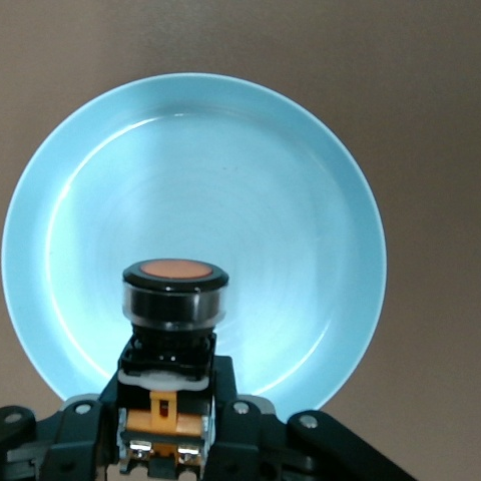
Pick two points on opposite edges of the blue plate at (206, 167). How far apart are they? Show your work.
Actual span ≈ 18.2 cm
Edge pixels: (6, 224), (385, 259)
Apparent span = √((385 − 6)² + (259 − 224)²) = 381 px
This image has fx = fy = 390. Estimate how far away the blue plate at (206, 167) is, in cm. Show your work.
Depth = focal length × actual span ÷ apparent span = 390 × 18.2 ÷ 381 = 18.6 cm
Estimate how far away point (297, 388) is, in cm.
19.8
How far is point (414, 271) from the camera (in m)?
0.20
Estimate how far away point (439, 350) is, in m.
0.20
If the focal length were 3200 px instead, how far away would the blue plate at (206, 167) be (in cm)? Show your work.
Depth = focal length × actual span ÷ apparent span = 3200 × 18.2 ÷ 381 = 152.9 cm
